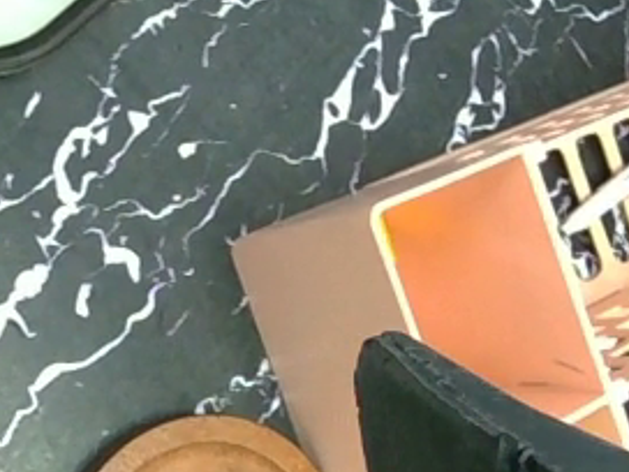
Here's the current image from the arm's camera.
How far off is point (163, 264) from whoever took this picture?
35.2 centimetres
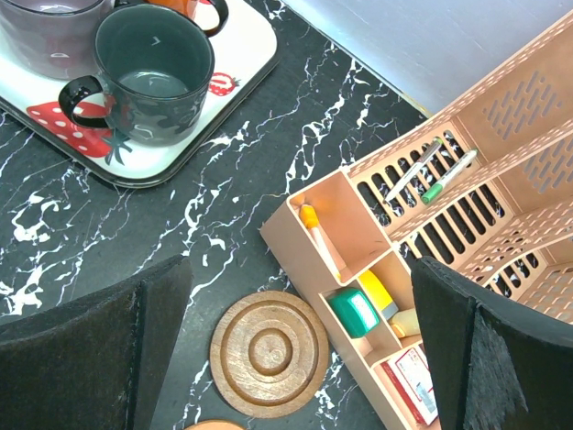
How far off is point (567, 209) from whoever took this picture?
40.3 centimetres
